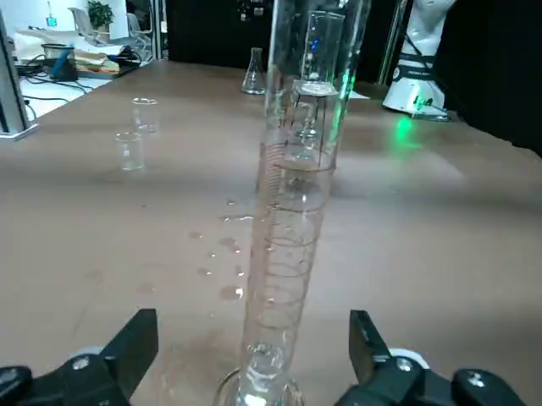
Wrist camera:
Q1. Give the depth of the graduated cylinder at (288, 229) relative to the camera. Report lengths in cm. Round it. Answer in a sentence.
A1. From where the picture was taken, the graduated cylinder at (288, 229) is about 14 cm away.

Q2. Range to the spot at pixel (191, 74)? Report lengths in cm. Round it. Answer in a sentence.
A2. The spot at pixel (191, 74) has a depth from the camera of 136 cm.

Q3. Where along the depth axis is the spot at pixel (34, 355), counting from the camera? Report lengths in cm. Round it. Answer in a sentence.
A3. The spot at pixel (34, 355) lies at roughly 23 cm from the camera.

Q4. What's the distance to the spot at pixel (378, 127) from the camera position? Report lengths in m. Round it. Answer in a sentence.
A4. The camera is separated from the spot at pixel (378, 127) by 0.91 m.

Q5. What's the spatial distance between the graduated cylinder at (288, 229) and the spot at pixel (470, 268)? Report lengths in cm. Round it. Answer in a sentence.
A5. The distance separating the graduated cylinder at (288, 229) and the spot at pixel (470, 268) is roughly 34 cm.

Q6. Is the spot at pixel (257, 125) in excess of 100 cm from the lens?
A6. no

